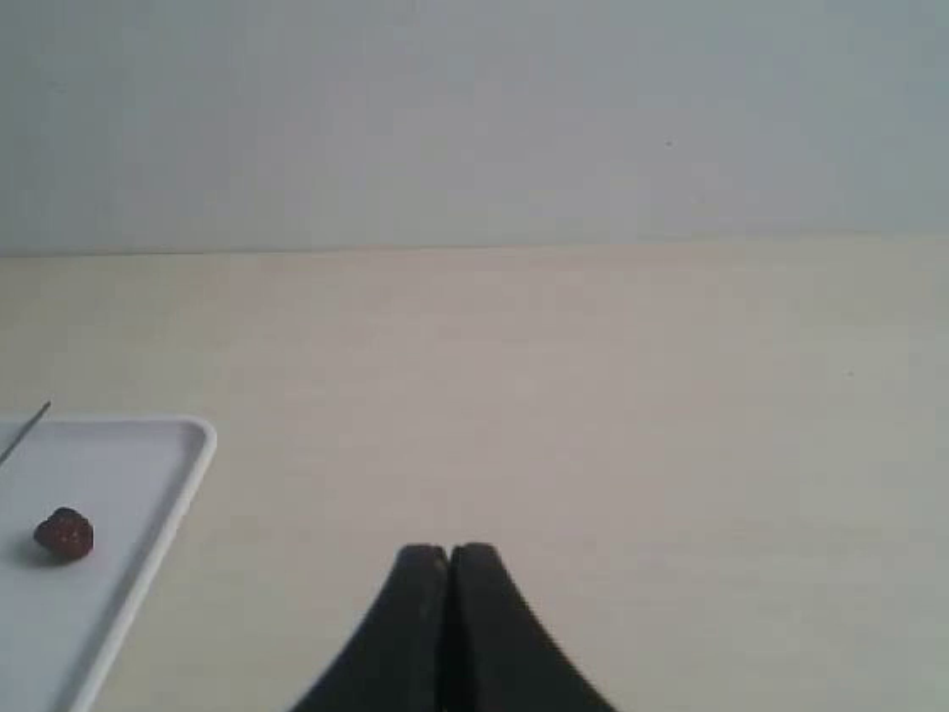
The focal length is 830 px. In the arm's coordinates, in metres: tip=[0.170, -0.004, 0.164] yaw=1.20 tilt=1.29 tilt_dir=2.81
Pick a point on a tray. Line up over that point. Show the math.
Tray: pixel (19, 634)
Spot straight below the gripper: below the image
Gap right in the image ~ -0.203 m
Gap up in the image ~ 0.149 m
Image right, in the arm's axes = (cos(yaw), sin(yaw)) = (cos(1.20), sin(1.20)) = (0.362, 0.932)
Image up, in the arm's axes = (-sin(yaw), cos(yaw)) = (-0.932, 0.362)
Move = gap right * image right + gap up * image up = -0.203 * (0.362, 0.932) + 0.149 * (-0.932, 0.362) = (-0.212, -0.135) m
Goal = tip + move = (0.170, -0.004) + (-0.212, -0.135) = (-0.042, -0.139) m
Length of the move = sqrt((-0.212)**2 + (-0.135)**2) = 0.251 m
Already lined up (within 0.02 m)? 0.251 >= 0.02, so no
